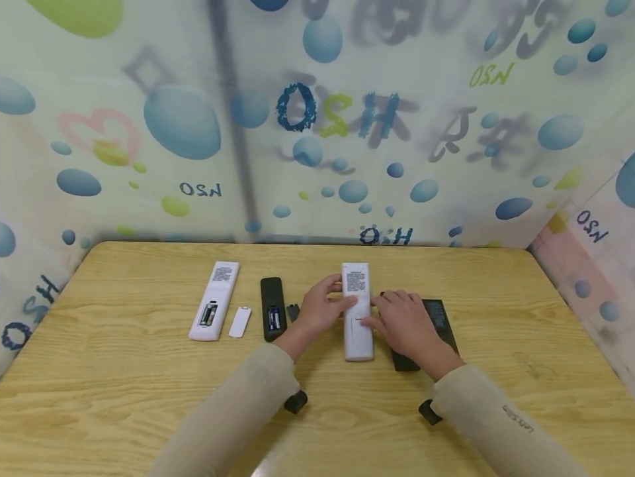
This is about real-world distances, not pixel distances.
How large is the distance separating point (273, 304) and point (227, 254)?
0.585ft

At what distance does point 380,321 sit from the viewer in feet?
1.659

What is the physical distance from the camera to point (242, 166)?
56.8cm

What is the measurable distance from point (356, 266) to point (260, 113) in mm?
325

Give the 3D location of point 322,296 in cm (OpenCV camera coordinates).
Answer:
(0.9, 10.4, 50.6)

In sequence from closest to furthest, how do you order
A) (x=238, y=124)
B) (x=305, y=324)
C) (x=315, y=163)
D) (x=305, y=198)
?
(x=305, y=324)
(x=238, y=124)
(x=315, y=163)
(x=305, y=198)

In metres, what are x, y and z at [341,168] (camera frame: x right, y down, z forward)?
(0.045, -0.145, 0.589)

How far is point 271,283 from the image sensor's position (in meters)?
0.627

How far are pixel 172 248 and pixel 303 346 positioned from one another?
409 millimetres

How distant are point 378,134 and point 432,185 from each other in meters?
0.172

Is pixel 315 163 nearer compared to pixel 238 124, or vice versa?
pixel 238 124

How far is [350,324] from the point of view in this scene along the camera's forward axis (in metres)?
0.530

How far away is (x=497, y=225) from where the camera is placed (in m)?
0.684

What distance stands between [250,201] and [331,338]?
33.0cm

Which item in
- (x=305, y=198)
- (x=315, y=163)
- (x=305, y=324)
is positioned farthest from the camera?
(x=305, y=198)

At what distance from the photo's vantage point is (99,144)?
21.24 inches

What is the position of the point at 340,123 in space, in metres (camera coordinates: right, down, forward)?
(0.039, -0.212, 0.519)

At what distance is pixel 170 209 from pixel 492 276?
0.699 meters

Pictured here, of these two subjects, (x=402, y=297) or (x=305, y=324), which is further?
(x=402, y=297)

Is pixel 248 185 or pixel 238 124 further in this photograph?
pixel 248 185

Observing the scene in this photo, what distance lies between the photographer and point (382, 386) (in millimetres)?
502

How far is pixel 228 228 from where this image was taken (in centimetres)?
68.6

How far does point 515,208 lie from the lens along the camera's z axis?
61.1 centimetres
